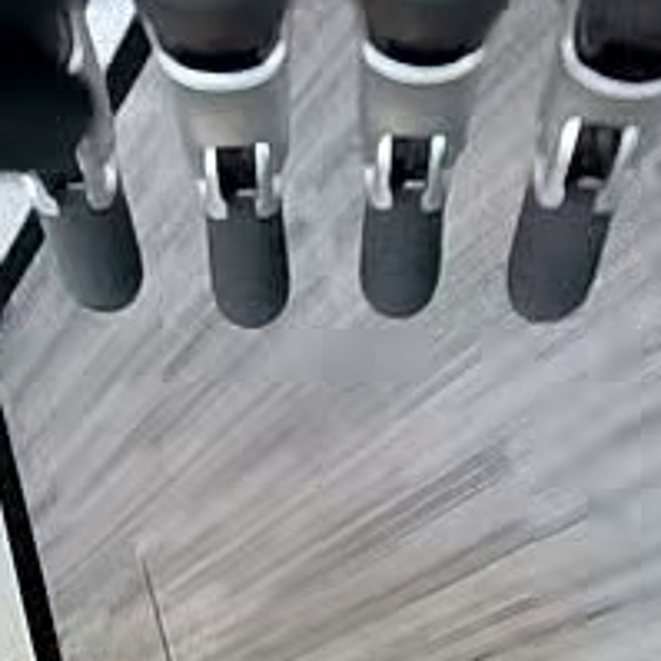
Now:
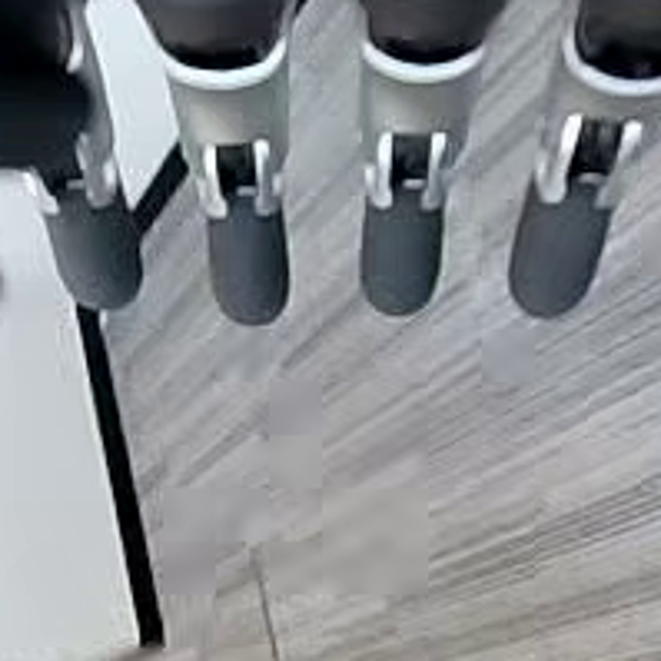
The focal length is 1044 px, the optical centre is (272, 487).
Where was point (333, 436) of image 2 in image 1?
[212, 438]
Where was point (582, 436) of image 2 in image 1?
[433, 409]
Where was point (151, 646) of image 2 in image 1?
out of view
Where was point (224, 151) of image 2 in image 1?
on the gripper
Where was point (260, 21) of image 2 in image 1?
on the gripper
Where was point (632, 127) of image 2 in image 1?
on the gripper
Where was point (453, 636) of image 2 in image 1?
[329, 617]
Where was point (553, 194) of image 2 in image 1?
on the gripper
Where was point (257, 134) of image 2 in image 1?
on the gripper
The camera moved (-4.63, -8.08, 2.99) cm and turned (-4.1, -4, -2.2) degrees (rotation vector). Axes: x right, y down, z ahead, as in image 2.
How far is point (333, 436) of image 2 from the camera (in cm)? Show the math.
Match in image 1: (212, 438)
Lens distortion: small
With the camera's turn undone = (212, 438) rotated by (4.1, 4, 2.2) degrees = (288, 362)
Disparity in y = 362 - 436 = -74 px
Pixels from centre = 362 - 487 = -125 px
Depth = (focal length * move down - pixels from centre * move ahead) / disparity = (1044 * (-8.08) - (-125) * 2.99) / (-74) = (-8435.52 - (-373.75)) / (-74) = -8061.77 / (-74) = 108.9 cm
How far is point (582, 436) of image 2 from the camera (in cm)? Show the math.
Match in image 1: (433, 409)
Lens distortion: small
With the camera's turn undone = (433, 409) rotated by (4.1, 4, 2.2) degrees = (515, 340)
Disparity in y = 340 - 436 = -96 px
Pixels from centre = 340 - 487 = -147 px
Depth = (focal length * move down - pixels from centre * move ahead) / disparity = (1044 * (-8.08) - (-147) * 2.99) / (-96) = (-8435.52 - (-439.53)) / (-96) = -7995.99 / (-96) = 83.3 cm
